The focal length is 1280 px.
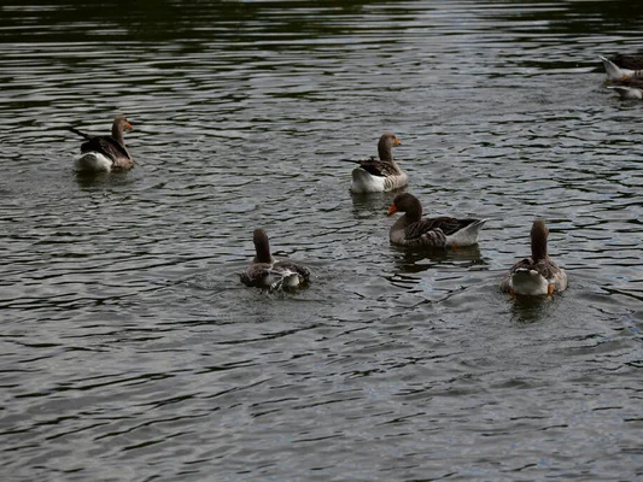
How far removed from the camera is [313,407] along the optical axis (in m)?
12.2

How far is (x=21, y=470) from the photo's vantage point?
11.1 metres

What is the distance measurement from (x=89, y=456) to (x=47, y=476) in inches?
19.5

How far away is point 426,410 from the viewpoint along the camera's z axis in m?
12.1

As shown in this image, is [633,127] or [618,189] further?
[633,127]

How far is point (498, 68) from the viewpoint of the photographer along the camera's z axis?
105ft

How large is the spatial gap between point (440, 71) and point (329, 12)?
44.2ft

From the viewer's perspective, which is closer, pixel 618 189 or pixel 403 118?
pixel 618 189

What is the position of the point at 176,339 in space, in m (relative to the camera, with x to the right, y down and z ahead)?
(-1.61, 1.09, 14.21)

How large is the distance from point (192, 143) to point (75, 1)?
81.1 feet

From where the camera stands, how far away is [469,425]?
461 inches

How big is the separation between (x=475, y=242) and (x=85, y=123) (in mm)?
11758

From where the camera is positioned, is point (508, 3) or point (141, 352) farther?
point (508, 3)

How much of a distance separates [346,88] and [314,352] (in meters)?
17.2

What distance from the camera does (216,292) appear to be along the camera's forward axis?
52.3ft

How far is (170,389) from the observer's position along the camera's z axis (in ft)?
42.1

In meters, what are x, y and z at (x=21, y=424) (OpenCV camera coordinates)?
(-2.84, 1.74, 12.10)

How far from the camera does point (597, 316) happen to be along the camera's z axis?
14576 millimetres

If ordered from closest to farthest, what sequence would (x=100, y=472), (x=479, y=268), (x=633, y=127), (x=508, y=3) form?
(x=100, y=472)
(x=479, y=268)
(x=633, y=127)
(x=508, y=3)

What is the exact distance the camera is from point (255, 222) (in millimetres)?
19378

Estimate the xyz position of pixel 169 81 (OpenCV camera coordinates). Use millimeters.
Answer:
(-3793, -3989, 31888)

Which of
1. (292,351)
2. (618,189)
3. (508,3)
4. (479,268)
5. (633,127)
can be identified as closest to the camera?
(292,351)

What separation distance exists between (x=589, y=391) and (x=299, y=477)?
10.5 feet
